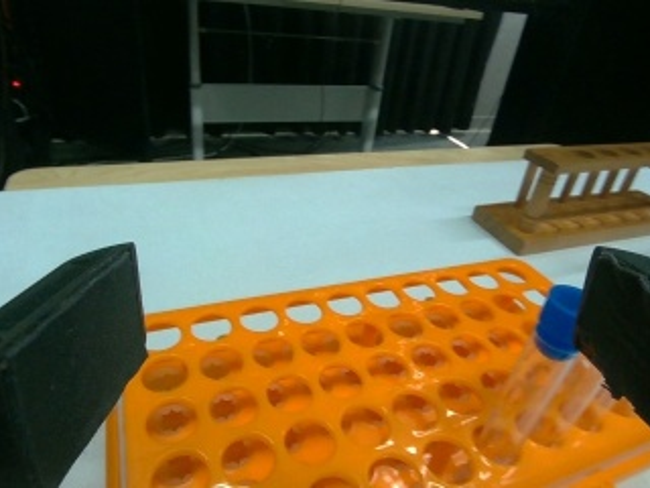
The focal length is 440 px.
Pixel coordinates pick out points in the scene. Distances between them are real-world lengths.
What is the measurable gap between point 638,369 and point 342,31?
2.26 m

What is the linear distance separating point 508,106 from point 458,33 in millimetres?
1117

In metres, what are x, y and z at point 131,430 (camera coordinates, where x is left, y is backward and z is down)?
(0.068, -0.152, 0.065)

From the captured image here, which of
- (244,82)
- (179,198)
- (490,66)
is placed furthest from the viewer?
(490,66)

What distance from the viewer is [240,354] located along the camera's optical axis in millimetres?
189

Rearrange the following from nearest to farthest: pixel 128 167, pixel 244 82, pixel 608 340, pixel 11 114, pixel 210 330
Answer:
1. pixel 608 340
2. pixel 210 330
3. pixel 128 167
4. pixel 11 114
5. pixel 244 82

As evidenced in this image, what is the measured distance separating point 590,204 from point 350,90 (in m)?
1.55

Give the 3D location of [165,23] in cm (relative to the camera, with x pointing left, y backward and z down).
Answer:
(69.6, -189.6, -96.3)

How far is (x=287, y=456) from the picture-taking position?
0.15 metres

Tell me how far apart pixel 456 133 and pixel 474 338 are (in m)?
2.79

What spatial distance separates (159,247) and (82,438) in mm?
283

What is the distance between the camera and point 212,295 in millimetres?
293

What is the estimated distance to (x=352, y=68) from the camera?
224.6 centimetres

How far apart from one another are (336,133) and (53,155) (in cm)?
138.5

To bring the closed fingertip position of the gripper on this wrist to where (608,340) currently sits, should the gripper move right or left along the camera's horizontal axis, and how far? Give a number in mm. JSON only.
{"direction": "right", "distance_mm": 44}

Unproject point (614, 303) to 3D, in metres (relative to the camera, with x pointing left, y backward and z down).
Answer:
(-0.052, -0.080, 0.011)

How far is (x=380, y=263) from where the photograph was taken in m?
0.35

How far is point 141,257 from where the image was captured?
1.048ft

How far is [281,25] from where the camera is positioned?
194.5cm

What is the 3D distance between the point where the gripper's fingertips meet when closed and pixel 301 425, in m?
0.08

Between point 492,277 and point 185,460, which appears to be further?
point 492,277

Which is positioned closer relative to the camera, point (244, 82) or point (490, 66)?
point (244, 82)

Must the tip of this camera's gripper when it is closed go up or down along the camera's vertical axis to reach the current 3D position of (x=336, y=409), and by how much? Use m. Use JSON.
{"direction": "down", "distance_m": 0.058}

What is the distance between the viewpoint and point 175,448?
14.9 centimetres

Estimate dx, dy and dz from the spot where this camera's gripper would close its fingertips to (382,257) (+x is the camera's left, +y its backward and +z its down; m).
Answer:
(-0.038, -0.246, 0.004)

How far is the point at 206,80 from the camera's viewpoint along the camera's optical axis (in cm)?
194.3

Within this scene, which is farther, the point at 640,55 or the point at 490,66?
the point at 490,66
